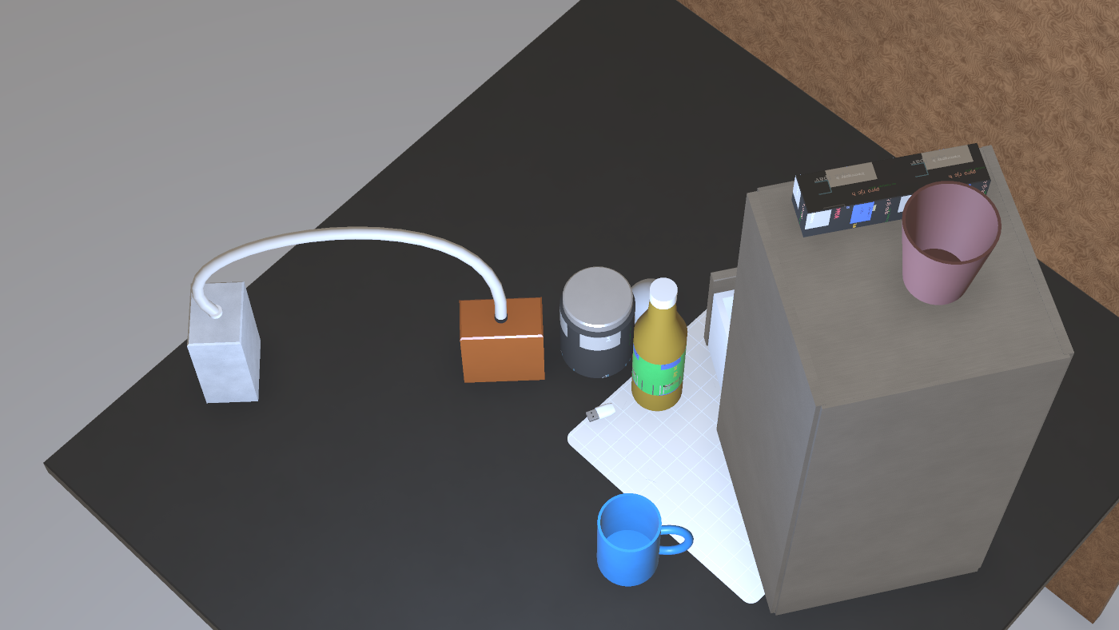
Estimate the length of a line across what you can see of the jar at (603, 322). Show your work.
Actual span: about 8.5 cm
Edges: (559, 322), (634, 322)
Apparent span = 634 - 559 = 75 px
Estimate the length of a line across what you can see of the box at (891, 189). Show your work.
Actual span: about 18.3 cm
Edges: (793, 207), (987, 172)
Apparent span = sqrt((987 - 793)^2 + (207 - 172)^2) = 197 px
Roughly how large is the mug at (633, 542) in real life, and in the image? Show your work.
Actual span: about 9.6 cm
Edges: (607, 577), (658, 511)
Apparent span = sqrt((658 - 607)^2 + (577 - 511)^2) = 83 px
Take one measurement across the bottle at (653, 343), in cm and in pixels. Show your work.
Actual span: about 5.9 cm
Edges: (633, 342), (685, 346)
Apparent span = sqrt((685 - 633)^2 + (346 - 342)^2) = 52 px
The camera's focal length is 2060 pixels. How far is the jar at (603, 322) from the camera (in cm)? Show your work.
Distance = focal length * actual span / apparent span = 2060 * 8.5 / 75 = 233.5 cm
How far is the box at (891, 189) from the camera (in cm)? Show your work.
Distance = focal length * actual span / apparent span = 2060 * 18.3 / 197 = 191.4 cm
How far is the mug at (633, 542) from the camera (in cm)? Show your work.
Distance = focal length * actual span / apparent span = 2060 * 9.6 / 83 = 238.3 cm
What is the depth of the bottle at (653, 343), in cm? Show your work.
Distance = focal length * actual span / apparent span = 2060 * 5.9 / 52 = 233.7 cm
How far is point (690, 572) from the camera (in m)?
2.306
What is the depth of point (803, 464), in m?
1.945
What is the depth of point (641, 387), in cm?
236.8
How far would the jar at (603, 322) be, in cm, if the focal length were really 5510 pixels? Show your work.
Distance = focal length * actual span / apparent span = 5510 * 8.5 / 75 = 624.5 cm
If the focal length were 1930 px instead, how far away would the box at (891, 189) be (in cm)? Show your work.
Distance = focal length * actual span / apparent span = 1930 * 18.3 / 197 = 179.3 cm
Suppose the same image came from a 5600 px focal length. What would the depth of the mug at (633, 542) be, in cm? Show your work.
Distance = focal length * actual span / apparent span = 5600 * 9.6 / 83 = 647.7 cm
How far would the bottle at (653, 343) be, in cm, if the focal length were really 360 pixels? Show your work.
Distance = focal length * actual span / apparent span = 360 * 5.9 / 52 = 40.8 cm
